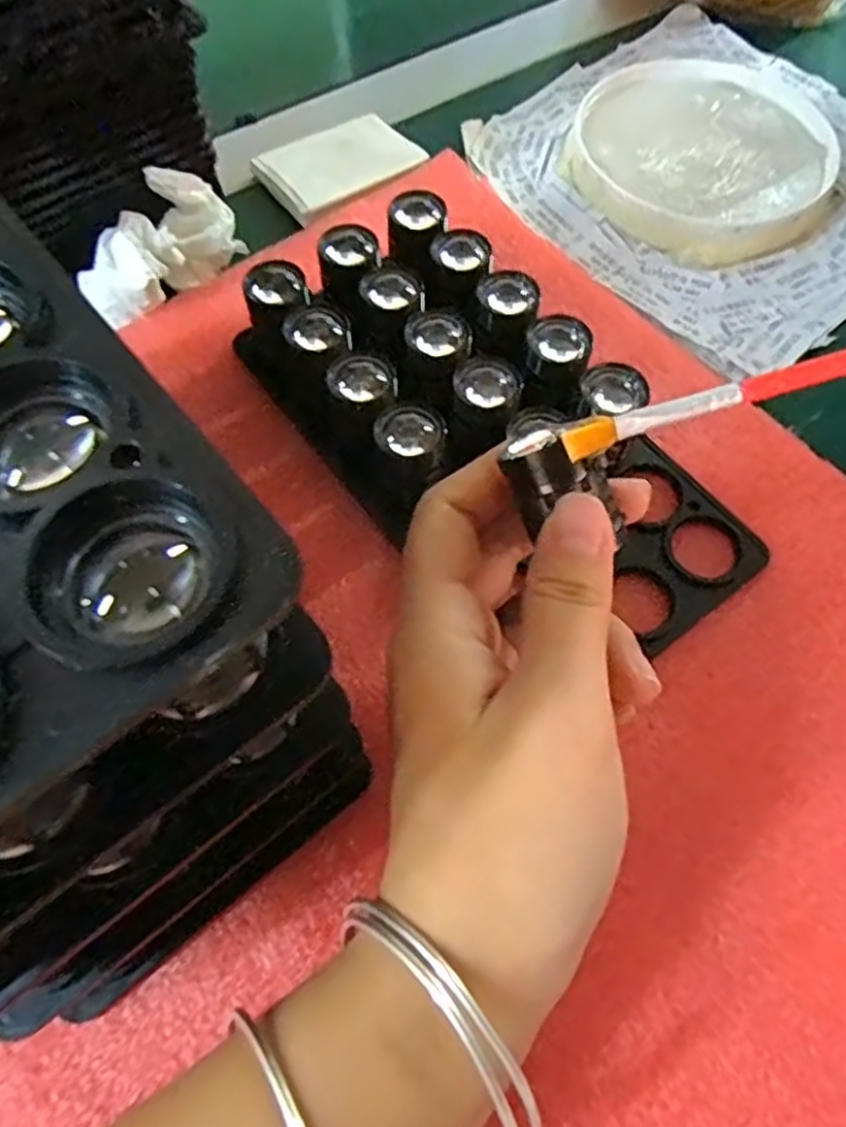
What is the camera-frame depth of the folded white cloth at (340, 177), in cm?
34.8
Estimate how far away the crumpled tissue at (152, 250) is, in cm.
30.0
